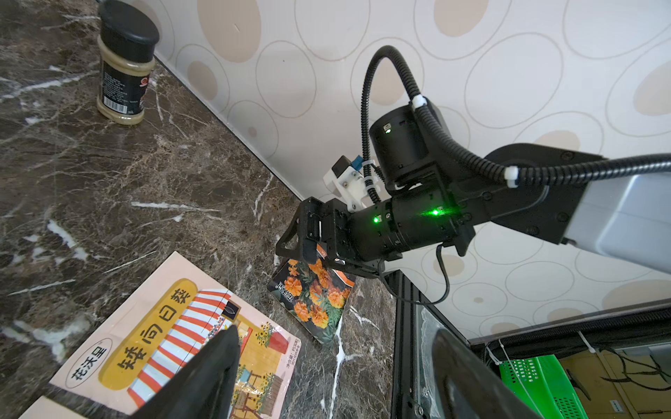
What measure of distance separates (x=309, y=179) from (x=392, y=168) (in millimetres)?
259

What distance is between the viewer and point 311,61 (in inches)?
13.87

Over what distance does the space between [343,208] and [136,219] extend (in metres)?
0.211

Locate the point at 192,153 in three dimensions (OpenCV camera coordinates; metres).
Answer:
(-0.183, -0.068, 0.306)

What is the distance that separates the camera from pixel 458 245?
21.6cm

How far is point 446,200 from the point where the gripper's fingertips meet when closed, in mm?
156

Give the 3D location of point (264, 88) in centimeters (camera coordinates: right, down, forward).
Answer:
(-11.4, -19.0, 39.3)

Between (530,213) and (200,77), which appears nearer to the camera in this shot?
(530,213)

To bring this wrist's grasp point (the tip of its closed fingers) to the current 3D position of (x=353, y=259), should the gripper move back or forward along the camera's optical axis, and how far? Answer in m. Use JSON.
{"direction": "forward", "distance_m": 0.161}

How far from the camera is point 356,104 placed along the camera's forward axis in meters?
0.368

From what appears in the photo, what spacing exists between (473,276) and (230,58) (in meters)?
0.588

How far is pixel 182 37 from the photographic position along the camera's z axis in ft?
1.261

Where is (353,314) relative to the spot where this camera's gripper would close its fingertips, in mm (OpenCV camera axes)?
(33, 104, 273)

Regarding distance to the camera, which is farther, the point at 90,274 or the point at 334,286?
the point at 334,286

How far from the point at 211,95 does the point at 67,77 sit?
197 millimetres

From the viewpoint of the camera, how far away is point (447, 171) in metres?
0.200

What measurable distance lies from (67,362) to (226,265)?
0.131 meters

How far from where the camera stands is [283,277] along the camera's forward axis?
1.019 ft

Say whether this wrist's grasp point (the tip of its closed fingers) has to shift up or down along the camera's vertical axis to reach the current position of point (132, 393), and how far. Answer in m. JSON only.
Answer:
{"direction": "down", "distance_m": 0.078}

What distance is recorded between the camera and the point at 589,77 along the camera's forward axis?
279 millimetres

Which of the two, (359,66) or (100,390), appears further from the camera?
(359,66)

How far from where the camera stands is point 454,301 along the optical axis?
0.533 m

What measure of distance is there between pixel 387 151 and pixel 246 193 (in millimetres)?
209

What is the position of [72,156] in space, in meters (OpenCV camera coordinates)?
(-0.243, -0.046, 0.219)

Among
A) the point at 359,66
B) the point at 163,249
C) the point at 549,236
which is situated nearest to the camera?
the point at 549,236

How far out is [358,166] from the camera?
1.051 ft

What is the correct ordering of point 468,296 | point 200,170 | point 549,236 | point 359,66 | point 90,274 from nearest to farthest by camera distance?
point 549,236 < point 90,274 < point 200,170 < point 359,66 < point 468,296
